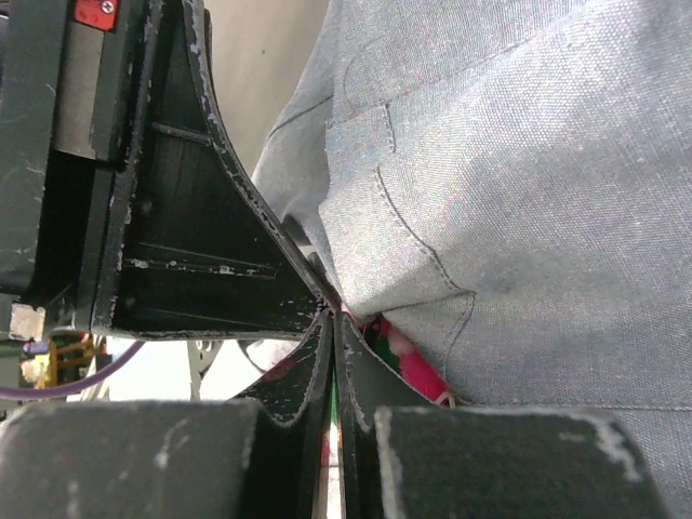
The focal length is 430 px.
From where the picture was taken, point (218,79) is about 0.302 m away.
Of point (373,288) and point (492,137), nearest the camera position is point (492,137).
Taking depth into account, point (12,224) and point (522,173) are 0.114 m apart.
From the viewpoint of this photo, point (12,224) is 0.098 m away.
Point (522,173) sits 0.082 m from the camera.
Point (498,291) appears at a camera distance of 0.102 m.
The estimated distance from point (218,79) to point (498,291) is 0.275 m.
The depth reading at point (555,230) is 0.089 m.
